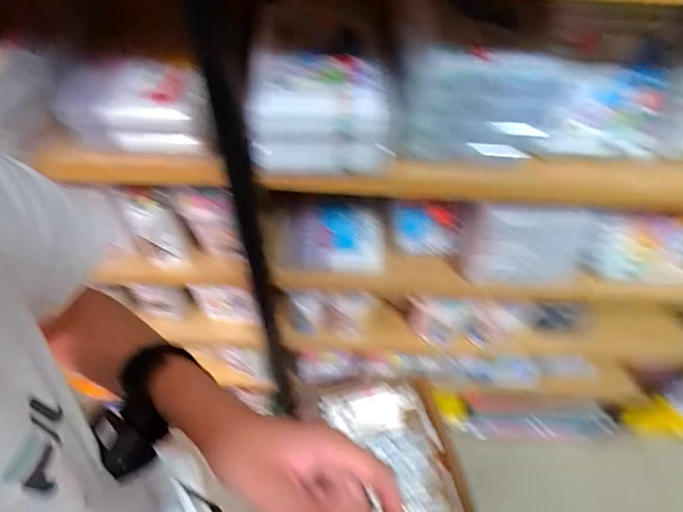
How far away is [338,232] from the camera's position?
69.5 centimetres

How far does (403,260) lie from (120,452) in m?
0.49

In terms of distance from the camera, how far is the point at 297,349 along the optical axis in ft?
2.81

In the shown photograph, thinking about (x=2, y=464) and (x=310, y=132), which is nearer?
(x=2, y=464)

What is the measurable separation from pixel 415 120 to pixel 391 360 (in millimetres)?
589

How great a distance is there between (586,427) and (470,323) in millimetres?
669

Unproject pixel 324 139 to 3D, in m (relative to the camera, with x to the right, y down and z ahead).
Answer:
(-0.017, -0.121, 0.445)

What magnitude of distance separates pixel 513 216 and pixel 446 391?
57.8cm

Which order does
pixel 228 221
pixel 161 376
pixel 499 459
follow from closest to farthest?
pixel 161 376 → pixel 228 221 → pixel 499 459

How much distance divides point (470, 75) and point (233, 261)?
42.4cm

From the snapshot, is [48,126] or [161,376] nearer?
[161,376]

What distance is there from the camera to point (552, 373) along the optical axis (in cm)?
93.7

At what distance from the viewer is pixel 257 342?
848 millimetres

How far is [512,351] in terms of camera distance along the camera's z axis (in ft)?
2.93

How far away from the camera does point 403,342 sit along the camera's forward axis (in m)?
0.86

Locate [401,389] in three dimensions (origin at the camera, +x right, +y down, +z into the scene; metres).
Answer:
(0.130, 0.288, 0.926)

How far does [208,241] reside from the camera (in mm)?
629

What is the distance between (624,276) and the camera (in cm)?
68.6

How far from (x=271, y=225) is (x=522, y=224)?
1.208ft

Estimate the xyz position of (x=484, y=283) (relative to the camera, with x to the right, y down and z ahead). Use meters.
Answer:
(0.231, 0.045, 0.692)

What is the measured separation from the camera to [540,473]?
1132 millimetres

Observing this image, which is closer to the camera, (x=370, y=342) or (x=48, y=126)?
(x=48, y=126)

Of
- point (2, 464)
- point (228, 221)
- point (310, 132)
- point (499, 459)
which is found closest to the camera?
point (2, 464)
